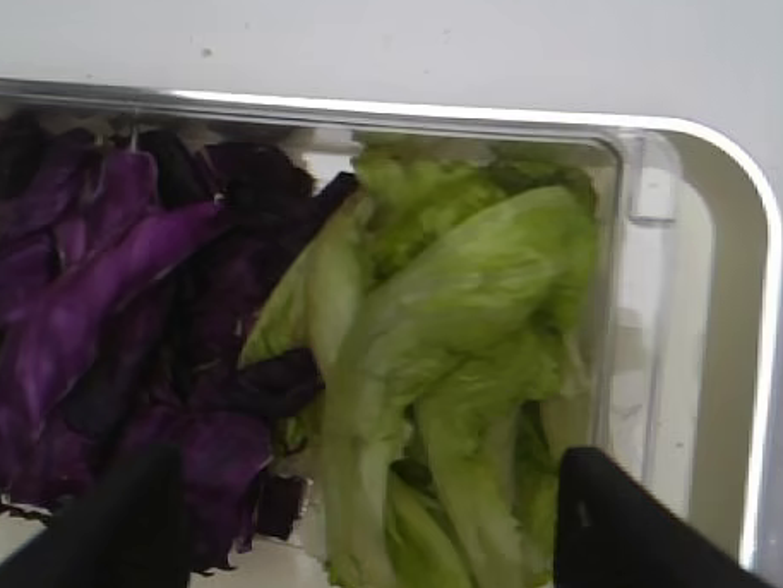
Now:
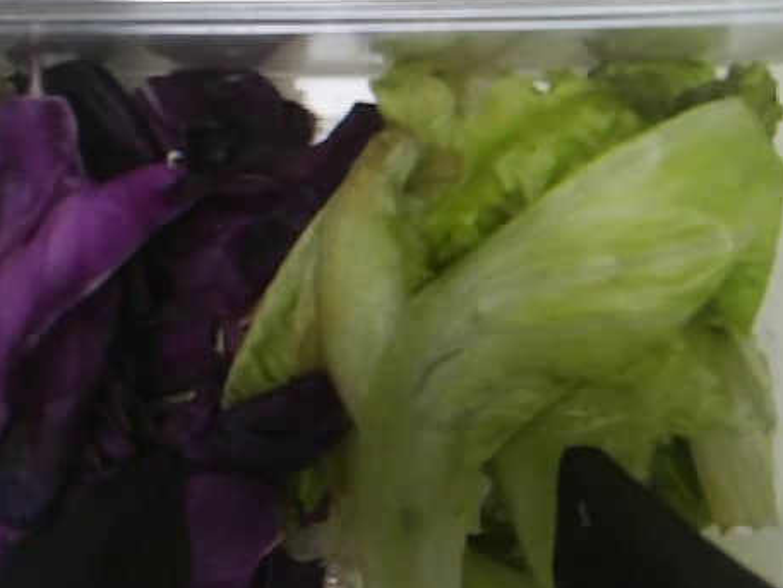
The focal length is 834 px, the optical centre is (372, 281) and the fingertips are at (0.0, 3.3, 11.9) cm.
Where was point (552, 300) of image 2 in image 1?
[445, 298]
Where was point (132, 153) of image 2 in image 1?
[190, 193]
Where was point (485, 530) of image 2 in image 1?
[406, 458]
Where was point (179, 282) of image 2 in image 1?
[214, 283]
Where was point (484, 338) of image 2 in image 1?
[405, 321]
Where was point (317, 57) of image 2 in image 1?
[318, 140]
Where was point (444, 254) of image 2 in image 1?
[385, 269]
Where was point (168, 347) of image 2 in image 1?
[203, 328]
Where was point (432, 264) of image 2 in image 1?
[377, 275]
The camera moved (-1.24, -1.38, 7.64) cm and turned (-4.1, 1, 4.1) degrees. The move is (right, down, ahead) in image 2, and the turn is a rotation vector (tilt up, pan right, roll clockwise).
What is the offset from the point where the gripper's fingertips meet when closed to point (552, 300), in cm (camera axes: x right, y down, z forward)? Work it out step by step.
In image 1: (445, 298)
Lens distortion: small
Without the rotation = (445, 298) rotated by (4.1, -1, -4.1) degrees = (429, 234)
Shift in x = 429 − 552 = -123 px
Pixels from centre = 429 − 372 = 57 px
Depth = (focal length × move right − pixels from centre × move ahead) / shift = (834 × (-1.24) − 57 × 7.64) / (-123) = (-1034.16 − 435.48) / (-123) = -1469.64 / (-123) = 11.9 cm
Right of the camera = (x − centre x) × depth / focal length = (552 − 372) × 11.9 / 834 = 2.6 cm
Down from the camera = (y − centre y) × depth / focal length = (300 − 281) × 11.9 / 834 = 0.3 cm
From the fingertips = (right, down, depth) − fingertips = (2.6, 0.3, 11.9) − (0.0, 3.3, 11.9) = (2.6, -3.0, 0.0) cm
Between the fingers? no
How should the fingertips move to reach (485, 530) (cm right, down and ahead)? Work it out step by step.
In image 1: (406, 458)
Lens distortion: small
Without the rotation = (406, 458) rotated by (4.1, -1, -4.1) degrees = (401, 394)
Shift in y = 394 − 530 = -136 px
Pixels from centre = 394 − 281 = 113 px
Depth = (focal length × move down − pixels from centre × move ahead) / shift = (834 × (-1.38) − 113 × 7.64) / (-136) = (-1150.92 − 863.32) / (-136) = -2014.24 / (-136) = 14.8 cm
Right of the camera = (x − centre x) × depth / focal length = (485 − 372) × 14.8 / 834 = 2.0 cm
Down from the camera = (y − centre y) × depth / focal length = (530 − 281) × 14.8 / 834 = 4.4 cm
From the fingertips = (right, down, depth) − fingertips = (2.0, 4.4, 14.8) − (0.0, 3.3, 11.9) = (2.0, 1.1, 2.9) cm
Between the fingers? no
